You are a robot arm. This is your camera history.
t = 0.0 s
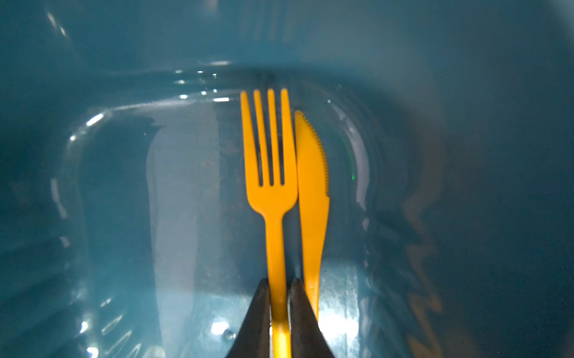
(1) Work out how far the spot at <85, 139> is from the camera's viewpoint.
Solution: 8.4 cm
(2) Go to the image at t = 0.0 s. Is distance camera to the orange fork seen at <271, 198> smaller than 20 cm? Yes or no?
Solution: yes
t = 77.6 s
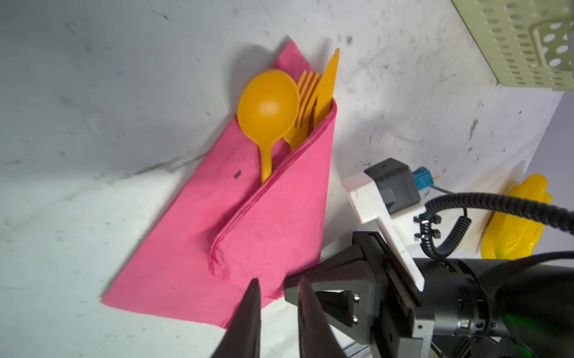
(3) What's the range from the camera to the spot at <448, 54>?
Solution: 20.9 cm
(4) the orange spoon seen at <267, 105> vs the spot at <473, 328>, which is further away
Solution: the spot at <473, 328>
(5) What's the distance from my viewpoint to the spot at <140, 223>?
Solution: 12.5 cm
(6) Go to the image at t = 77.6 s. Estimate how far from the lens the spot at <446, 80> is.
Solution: 22.0 cm
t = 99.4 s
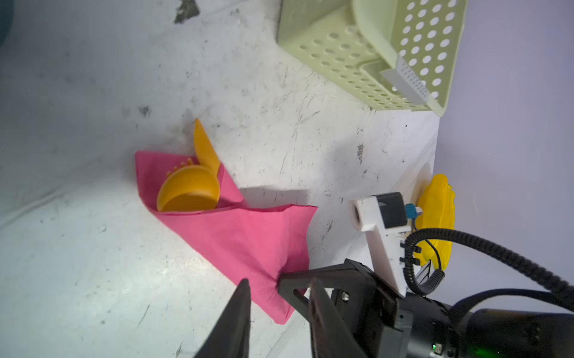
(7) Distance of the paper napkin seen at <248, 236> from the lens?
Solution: 17.3 cm
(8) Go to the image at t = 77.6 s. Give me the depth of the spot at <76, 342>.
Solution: 13.0 cm
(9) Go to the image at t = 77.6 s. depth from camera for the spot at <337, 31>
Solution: 14.5 cm
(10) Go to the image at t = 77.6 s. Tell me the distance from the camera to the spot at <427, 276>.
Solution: 16.7 cm
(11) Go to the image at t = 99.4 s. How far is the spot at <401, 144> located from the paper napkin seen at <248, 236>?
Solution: 33.6 cm
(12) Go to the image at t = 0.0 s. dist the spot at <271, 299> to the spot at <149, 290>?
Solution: 6.0 cm
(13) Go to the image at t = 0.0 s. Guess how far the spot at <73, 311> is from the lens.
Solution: 9.3 cm
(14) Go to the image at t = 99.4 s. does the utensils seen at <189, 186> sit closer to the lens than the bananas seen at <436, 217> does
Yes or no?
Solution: yes
